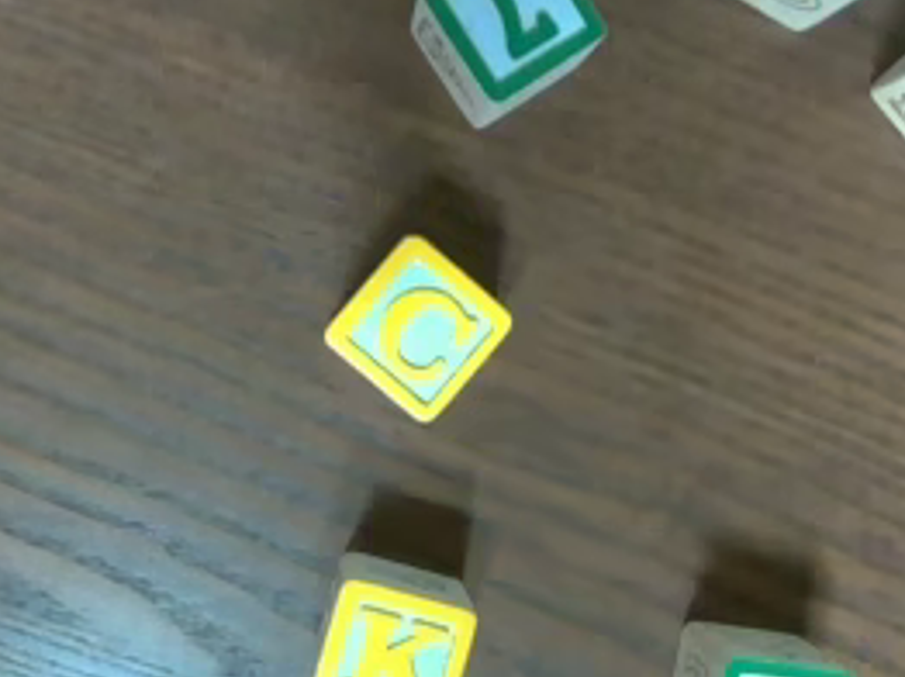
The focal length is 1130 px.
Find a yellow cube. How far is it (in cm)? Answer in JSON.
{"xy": [416, 333], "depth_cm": 23.9}
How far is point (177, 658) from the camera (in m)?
0.269
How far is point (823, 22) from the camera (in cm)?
27.1
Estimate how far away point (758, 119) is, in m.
0.271
